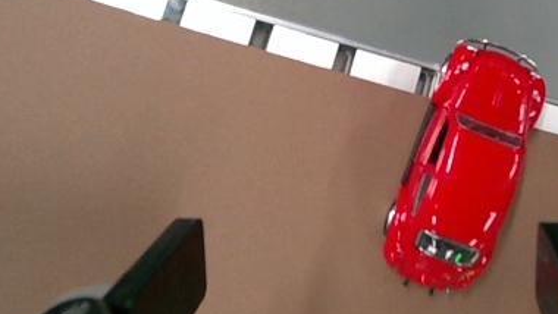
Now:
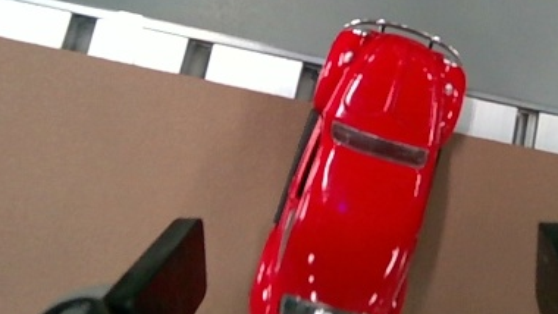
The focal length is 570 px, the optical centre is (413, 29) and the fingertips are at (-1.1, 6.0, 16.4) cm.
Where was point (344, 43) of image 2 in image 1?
[460, 56]
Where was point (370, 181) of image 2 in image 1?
[483, 156]
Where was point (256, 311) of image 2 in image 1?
[389, 245]
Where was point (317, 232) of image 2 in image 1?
[447, 190]
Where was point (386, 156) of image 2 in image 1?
[494, 139]
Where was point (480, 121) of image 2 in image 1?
[549, 119]
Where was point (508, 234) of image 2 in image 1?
out of view
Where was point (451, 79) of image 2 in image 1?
[537, 87]
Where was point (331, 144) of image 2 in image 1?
[455, 128]
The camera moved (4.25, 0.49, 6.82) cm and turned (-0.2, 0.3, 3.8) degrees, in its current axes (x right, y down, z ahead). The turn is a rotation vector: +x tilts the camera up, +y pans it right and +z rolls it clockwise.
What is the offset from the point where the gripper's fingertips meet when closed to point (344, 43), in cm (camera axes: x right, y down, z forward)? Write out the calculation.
Same point in image 1: (460, 56)
Lens distortion: small
Corrected for the turn = (460, 56) rotated by (0.2, -0.3, -3.8) degrees = (459, 51)
Shift in x = 459 - 344 = 115 px
Pixels from centre = 459 - 413 = 46 px
Depth = (focal length · move right - pixels from centre · move ahead) / shift = (570 · 4.25 - 46 · 6.82) / 115 = (2422.5 - 313.72) / 115 = 2108.78 / 115 = 18.3 cm
Right of the camera = (x - centre x) · depth / focal length = (344 - 413) · 18.3 / 570 = -2.2 cm
Down from the camera = (y - centre y) · depth / focal length = (43 - 29) · 18.3 / 570 = 0.4 cm
From the fingertips = (right, down, depth) - fingertips = (-2.2, 0.4, 18.3) - (-1.1, 6.0, 16.4) = (-1.1, -5.6, 1.9) cm
Between the fingers? no
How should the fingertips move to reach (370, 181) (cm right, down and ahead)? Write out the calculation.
Same point in image 1: (483, 156)
Lens distortion: small
Corrected for the turn = (483, 156) rotated by (0.2, -0.3, -3.8) degrees = (488, 149)
Shift in x = 488 - 370 = 118 px
Pixels from centre = 488 - 413 = 75 px
Depth = (focal length · move right - pixels from centre · move ahead) / shift = (570 · 4.25 - 75 · 6.82) / 118 = (2422.5 - 511.5) / 118 = 1911 / 118 = 16.2 cm
Right of the camera = (x - centre x) · depth / focal length = (370 - 413) · 16.2 / 570 = -1.2 cm
Down from the camera = (y - centre y) · depth / focal length = (181 - 29) · 16.2 / 570 = 4.3 cm
From the fingertips = (right, down, depth) - fingertips = (-1.2, 4.3, 16.2) - (-1.1, 6.0, 16.4) = (-0.1, -1.7, -0.2) cm
Between the fingers? maybe
